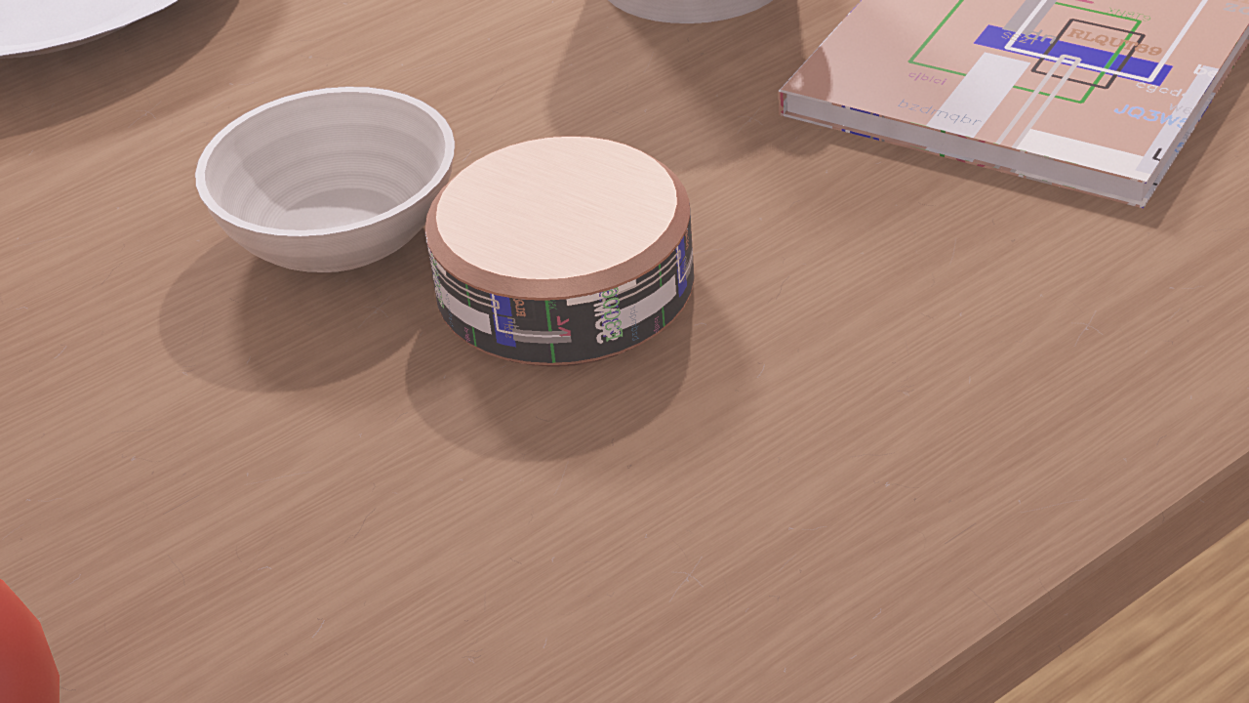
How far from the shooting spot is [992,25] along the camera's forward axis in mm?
767

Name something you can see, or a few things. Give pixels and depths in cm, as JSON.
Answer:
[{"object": "can", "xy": [561, 251], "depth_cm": 64.0}]

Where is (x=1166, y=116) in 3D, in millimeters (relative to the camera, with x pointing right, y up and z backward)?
(187, 81, -714)

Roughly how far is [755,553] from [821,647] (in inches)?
1.57

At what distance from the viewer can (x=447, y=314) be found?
26.00 inches

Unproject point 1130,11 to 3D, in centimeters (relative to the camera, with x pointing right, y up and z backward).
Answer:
(18.8, 12.6, -76.8)

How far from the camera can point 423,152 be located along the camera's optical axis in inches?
28.17

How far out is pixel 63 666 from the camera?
1.866 ft

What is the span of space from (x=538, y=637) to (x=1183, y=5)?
0.371 metres

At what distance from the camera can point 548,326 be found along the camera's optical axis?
0.636 meters

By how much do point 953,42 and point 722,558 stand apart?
0.264 metres

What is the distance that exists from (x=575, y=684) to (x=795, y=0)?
14.01 inches

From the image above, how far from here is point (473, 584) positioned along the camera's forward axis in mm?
582

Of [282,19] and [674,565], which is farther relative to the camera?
[282,19]

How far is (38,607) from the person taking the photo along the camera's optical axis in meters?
0.587

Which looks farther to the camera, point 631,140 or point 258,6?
point 258,6

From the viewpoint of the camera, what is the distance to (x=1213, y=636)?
4.691 ft

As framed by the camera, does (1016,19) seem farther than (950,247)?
Yes
